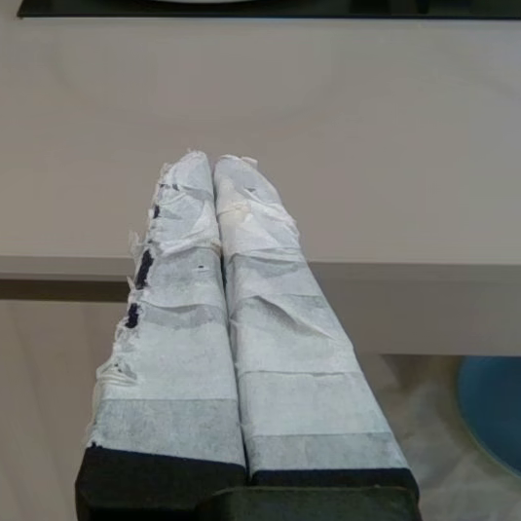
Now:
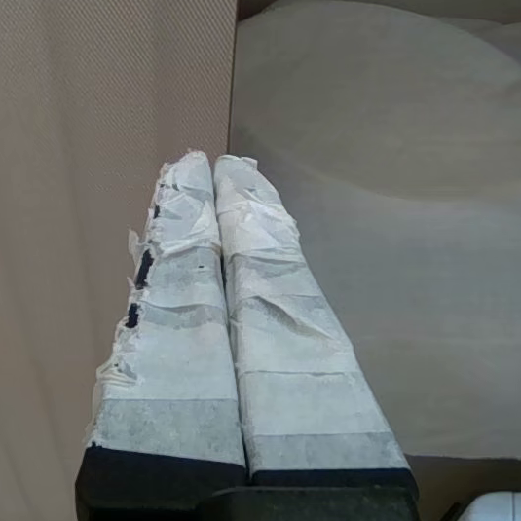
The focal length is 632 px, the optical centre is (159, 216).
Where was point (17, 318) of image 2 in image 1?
[16, 342]
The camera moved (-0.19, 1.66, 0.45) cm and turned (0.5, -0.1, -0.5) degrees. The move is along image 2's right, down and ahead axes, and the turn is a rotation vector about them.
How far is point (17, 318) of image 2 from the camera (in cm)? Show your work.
In image 1: (16, 342)
Lens distortion: small
Corrected for the turn = (16, 342) rotated by (-0.5, 0.1, 0.5) degrees = (16, 346)
Disparity in y = 346 - 318 = 28 px
Pixels from centre = 346 - 216 = 130 px
Depth = (focal length * move down - pixels from centre * move ahead) / disparity = (632 * 1.66 - 130 * 0.45) / 28 = (1049.12 - 58.5) / 28 = 990.62 / 28 = 35.4 cm
